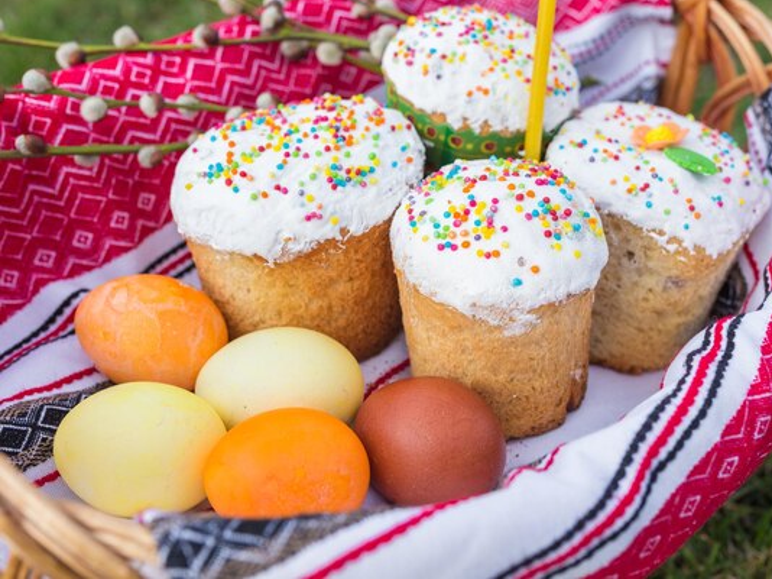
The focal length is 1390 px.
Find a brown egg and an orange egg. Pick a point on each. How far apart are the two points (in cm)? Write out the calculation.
Brown egg: at (431, 442), depth ≈ 45.8 cm
Orange egg: at (286, 466), depth ≈ 43.6 cm
Offset in the image plane ≈ 4.5 cm
Depth offset = 45.8 - 43.6 = 2.2 cm
Total distance = √(offset in the image plane² + depth offset²) = √(4.5² + 2.2²) = 5.0 cm
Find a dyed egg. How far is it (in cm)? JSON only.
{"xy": [138, 448], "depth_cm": 44.9}
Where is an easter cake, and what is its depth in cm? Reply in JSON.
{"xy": [502, 285], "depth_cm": 46.0}
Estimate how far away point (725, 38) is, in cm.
62.0
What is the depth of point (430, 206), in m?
0.484
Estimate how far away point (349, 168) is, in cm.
50.0
